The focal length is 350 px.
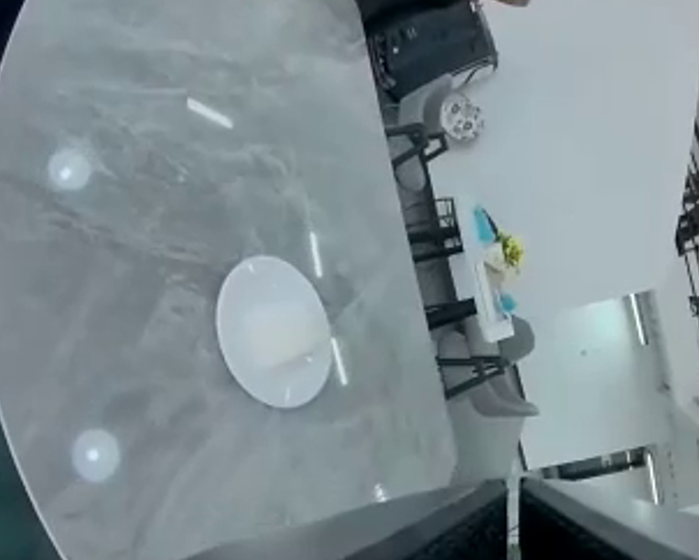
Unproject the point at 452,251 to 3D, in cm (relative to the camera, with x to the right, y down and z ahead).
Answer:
(52.6, -15.9, 179.8)

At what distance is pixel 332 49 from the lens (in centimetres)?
65.5

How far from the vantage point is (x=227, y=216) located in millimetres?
366

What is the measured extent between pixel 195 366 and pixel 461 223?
1.209m

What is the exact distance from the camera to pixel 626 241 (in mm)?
2392

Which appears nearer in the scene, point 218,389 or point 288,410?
point 218,389

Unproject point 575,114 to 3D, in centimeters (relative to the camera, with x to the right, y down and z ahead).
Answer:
(192.2, -162.2, 260.7)

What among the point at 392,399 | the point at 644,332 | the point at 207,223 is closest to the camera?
the point at 207,223

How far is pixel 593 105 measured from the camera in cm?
251.8

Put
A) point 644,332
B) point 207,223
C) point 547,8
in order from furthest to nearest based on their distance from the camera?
point 644,332 > point 547,8 > point 207,223

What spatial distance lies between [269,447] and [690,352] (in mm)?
5004

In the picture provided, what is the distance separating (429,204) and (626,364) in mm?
3986

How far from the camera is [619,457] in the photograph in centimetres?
413.0

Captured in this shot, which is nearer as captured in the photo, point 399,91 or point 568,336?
point 399,91

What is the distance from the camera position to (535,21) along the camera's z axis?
9.160ft

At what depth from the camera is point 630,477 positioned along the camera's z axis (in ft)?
12.987

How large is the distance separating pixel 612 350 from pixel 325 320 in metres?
5.428

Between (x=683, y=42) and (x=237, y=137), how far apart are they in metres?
4.251

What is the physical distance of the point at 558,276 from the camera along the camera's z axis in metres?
2.707

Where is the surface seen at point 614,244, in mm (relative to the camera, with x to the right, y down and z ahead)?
(2257, -371, 2446)

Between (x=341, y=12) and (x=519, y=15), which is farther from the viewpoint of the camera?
(x=519, y=15)

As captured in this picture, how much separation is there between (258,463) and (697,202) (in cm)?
539.4

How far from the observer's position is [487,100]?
3012mm
